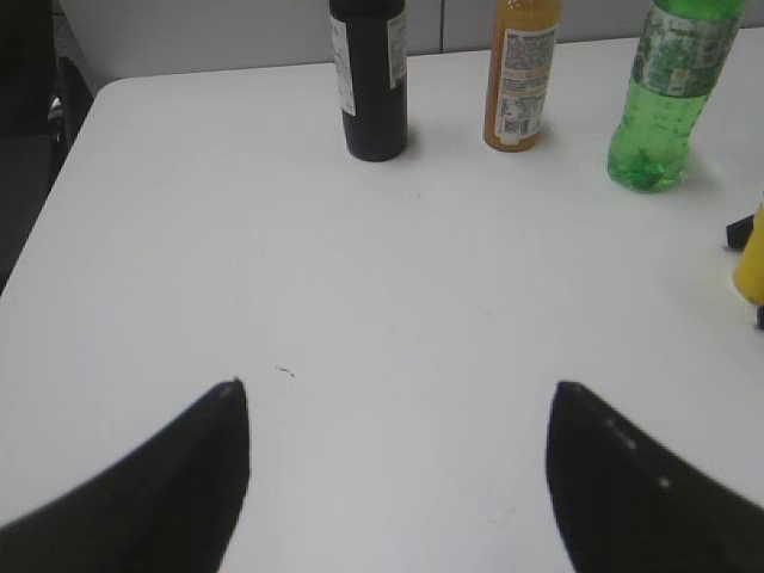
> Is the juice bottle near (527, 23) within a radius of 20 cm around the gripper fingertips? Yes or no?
No
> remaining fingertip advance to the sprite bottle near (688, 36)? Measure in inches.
12.2
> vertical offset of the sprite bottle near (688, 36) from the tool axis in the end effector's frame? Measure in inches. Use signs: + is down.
-3.2
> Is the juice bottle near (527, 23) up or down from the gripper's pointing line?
up
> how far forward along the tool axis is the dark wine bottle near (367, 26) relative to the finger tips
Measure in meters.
0.383
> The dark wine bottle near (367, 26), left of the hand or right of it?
left
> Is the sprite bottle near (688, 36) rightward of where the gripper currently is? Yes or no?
Yes
